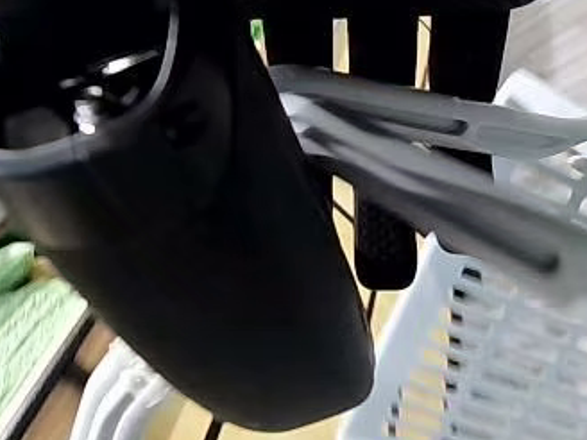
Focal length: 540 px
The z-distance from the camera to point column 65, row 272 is 66 mm.
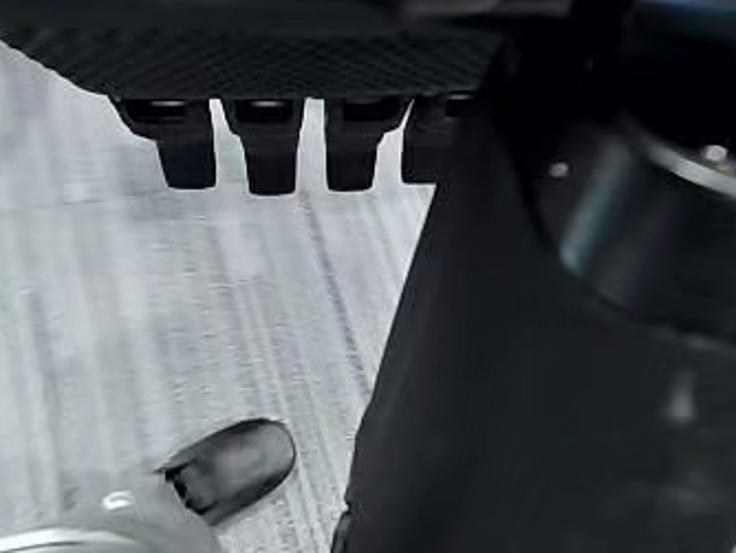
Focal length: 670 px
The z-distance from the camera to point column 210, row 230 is 675 mm.
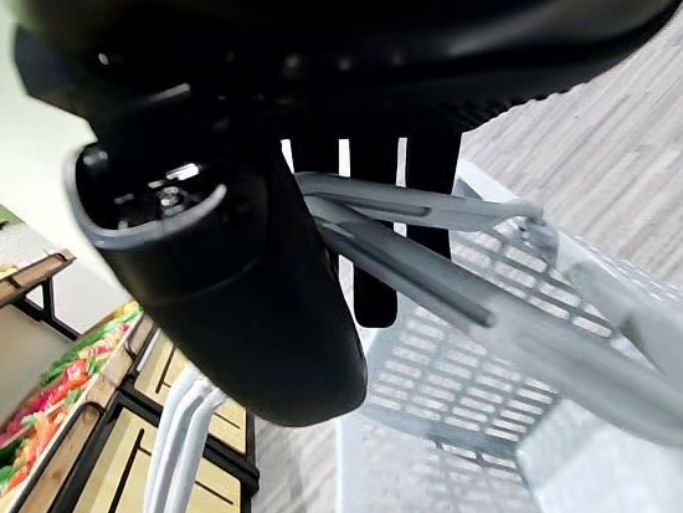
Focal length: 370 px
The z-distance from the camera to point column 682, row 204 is 825 mm.
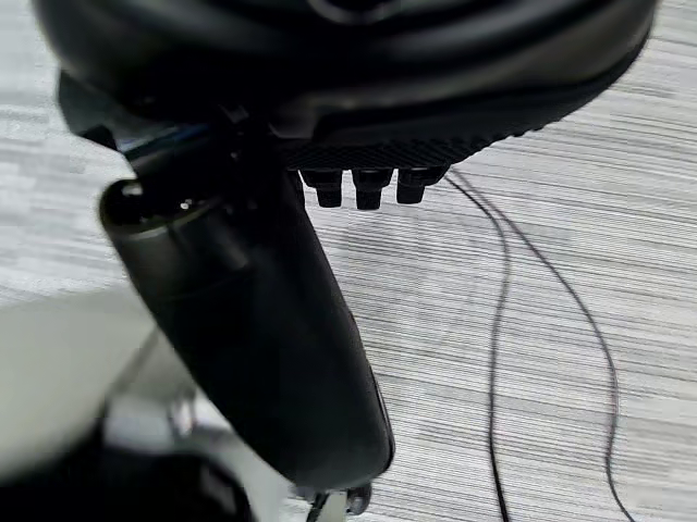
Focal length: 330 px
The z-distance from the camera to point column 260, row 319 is 65 mm.
